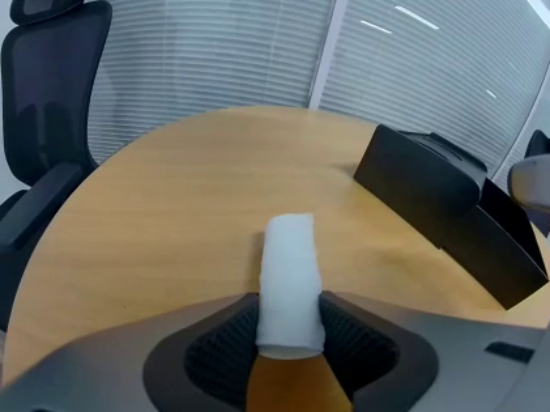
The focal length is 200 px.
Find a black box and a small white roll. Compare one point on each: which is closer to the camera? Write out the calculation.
Black box: pixel (447, 215), depth ≈ 17.0 cm
Small white roll: pixel (291, 274), depth ≈ 10.0 cm
Depths: 10.0 < 17.0
Closer: small white roll
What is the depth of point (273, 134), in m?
0.331
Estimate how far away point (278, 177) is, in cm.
22.4
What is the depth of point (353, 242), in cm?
16.8
